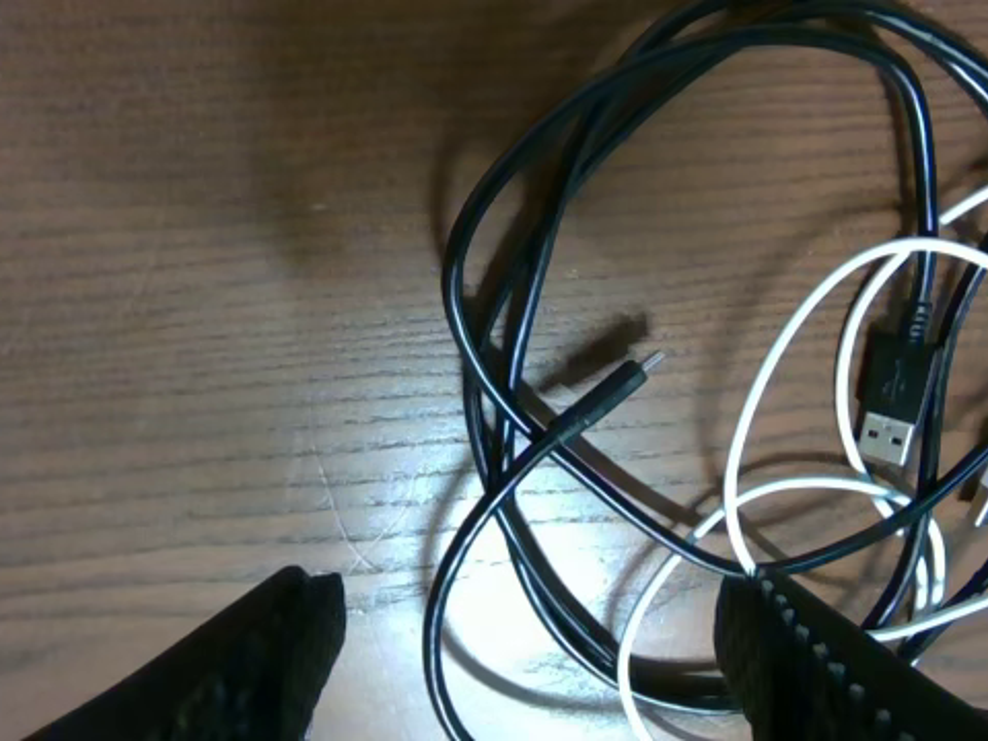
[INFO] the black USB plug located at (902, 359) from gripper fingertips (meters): 0.130
